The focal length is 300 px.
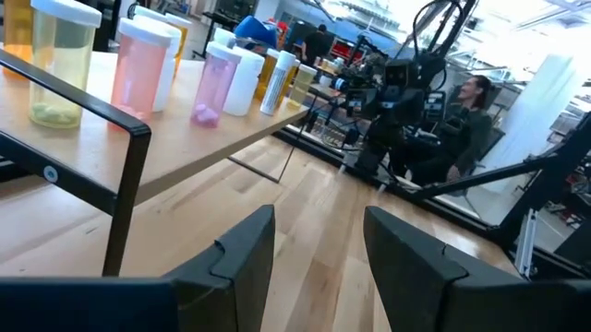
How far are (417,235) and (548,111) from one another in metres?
4.12

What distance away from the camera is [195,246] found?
32.3 centimetres

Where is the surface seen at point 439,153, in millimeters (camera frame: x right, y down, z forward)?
(326, -34, 686)

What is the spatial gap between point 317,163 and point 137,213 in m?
0.45

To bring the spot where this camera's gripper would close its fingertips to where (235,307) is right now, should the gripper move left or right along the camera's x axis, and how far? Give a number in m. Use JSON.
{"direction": "left", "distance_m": 0.022}

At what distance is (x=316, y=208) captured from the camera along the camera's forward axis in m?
0.51

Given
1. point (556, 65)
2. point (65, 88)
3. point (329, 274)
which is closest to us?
point (65, 88)

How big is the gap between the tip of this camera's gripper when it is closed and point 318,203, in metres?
0.42

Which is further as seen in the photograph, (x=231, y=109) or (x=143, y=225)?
(x=143, y=225)

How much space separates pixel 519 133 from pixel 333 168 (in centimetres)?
353.3

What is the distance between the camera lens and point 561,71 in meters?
3.09

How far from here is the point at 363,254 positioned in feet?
1.45

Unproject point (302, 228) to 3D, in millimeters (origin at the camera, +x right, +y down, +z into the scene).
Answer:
(7, 88, 440)

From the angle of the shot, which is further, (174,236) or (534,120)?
(534,120)

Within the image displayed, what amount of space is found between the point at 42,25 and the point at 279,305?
27.7cm

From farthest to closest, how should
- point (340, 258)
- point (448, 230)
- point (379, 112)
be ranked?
point (448, 230) → point (379, 112) → point (340, 258)

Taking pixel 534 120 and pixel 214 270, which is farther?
pixel 534 120

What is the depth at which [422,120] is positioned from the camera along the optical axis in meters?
0.60

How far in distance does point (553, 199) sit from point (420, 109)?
1.205 ft

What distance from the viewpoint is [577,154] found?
1.943ft

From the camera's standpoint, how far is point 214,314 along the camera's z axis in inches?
1.89

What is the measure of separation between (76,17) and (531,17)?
4.24m

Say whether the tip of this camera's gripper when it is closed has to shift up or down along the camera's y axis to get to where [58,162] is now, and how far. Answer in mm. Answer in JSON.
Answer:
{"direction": "up", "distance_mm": 22}

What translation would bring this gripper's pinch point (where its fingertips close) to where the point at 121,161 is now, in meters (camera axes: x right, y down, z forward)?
(-0.099, -0.022, 0.040)

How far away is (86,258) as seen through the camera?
259 millimetres

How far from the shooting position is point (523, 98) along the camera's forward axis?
10.763ft

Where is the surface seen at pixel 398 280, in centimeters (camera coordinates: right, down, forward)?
(2.7, 3.0, 7.8)
